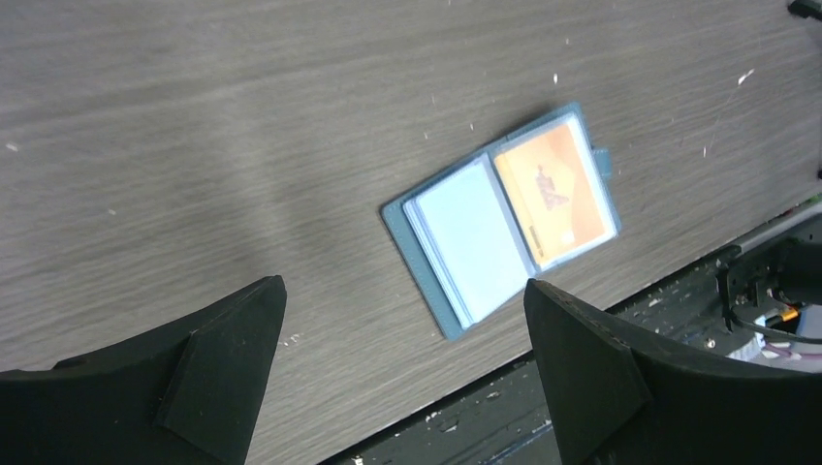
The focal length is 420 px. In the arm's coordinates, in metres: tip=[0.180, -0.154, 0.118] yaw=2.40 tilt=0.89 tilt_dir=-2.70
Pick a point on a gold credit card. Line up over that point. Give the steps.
Gold credit card: at (540, 169)
Where the gripper would land: (327, 253)
Error right in the picture ≈ 0.137 m
Error up in the picture ≈ 0.053 m
Picture right, in the arm's axes = (cos(yaw), sin(yaw)) = (cos(2.40), sin(2.40)) = (-0.737, 0.675)
Picture up, in the arm's axes = (-sin(yaw), cos(yaw)) = (-0.675, -0.737)
Move = error right · picture right + error up · picture up = 0.137 · (-0.737, 0.675) + 0.053 · (-0.675, -0.737) = (-0.137, 0.053) m
Goal = tip + move = (0.180, -0.154) + (-0.137, 0.053) = (0.043, -0.101) m
Distance to move = √((-0.137)² + 0.053²) = 0.147 m
Lined up already (within 0.02 m)? 0.147 ≥ 0.02, so no
